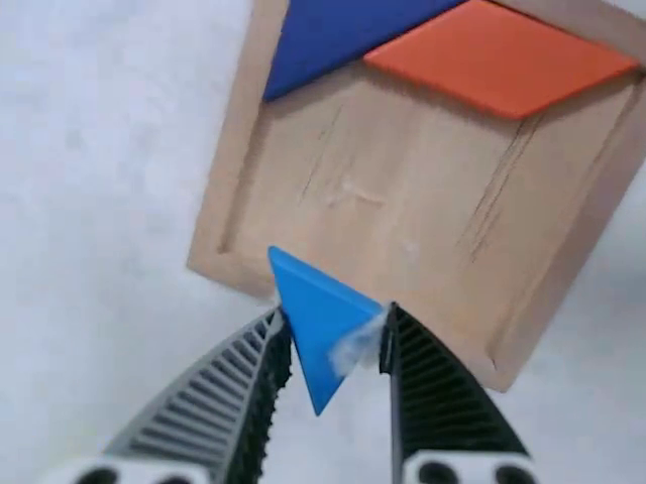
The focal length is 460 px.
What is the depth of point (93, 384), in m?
0.181
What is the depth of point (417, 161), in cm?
13.9
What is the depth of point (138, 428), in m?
0.087
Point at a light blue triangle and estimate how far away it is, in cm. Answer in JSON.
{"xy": [344, 312], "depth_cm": 12.5}
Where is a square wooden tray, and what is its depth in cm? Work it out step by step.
Pixel: (456, 212)
Edges: (220, 140), (596, 238)
Apparent size = sqrt((596 - 220)^2 + (238 - 140)^2) = 389 px
Real size: about 12.1 cm
Depth = focal length * real size / apparent size = 460 * 12.1 / 389 = 14.3 cm
